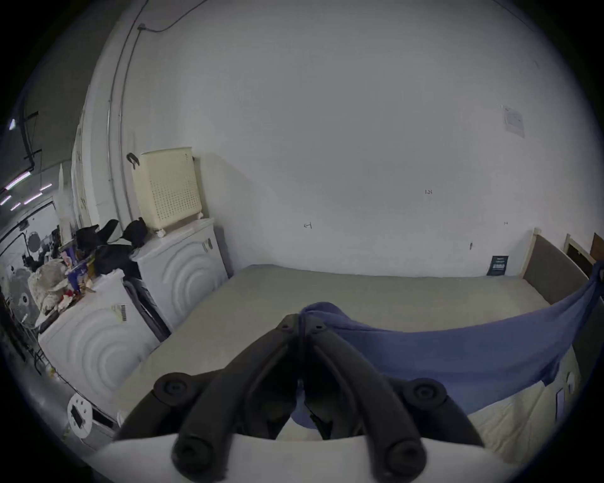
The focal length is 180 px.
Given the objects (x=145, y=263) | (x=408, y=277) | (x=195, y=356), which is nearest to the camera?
(x=195, y=356)

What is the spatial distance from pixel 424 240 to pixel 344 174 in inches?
21.52

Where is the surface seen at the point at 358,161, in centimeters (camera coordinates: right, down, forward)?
(26.9, -38.6, 77.2)

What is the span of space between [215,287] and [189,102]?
135.2 centimetres

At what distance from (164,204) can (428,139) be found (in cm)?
141.1

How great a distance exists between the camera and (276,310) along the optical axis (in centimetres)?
74.2

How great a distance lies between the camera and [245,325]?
2.167 feet

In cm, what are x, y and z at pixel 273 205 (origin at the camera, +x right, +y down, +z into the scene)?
(-16.7, -21.2, 100.3)

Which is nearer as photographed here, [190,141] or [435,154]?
[435,154]

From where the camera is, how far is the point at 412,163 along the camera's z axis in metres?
0.687

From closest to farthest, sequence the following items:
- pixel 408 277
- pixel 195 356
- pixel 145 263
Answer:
pixel 195 356, pixel 145 263, pixel 408 277

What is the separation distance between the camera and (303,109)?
0.740m

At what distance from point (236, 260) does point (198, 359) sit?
0.840 meters

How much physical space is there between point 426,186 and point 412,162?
0.449 feet

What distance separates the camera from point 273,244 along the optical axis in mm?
1103

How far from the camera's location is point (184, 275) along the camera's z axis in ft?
2.670

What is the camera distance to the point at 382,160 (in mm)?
734

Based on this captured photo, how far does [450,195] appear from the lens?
0.671m

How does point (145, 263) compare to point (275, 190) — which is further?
point (275, 190)

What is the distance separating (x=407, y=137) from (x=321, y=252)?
0.762 m

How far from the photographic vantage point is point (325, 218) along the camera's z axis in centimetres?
93.7

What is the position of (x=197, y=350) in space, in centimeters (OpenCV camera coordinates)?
(-40.3, 41.6, 52.5)

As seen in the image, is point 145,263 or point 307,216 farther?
point 307,216
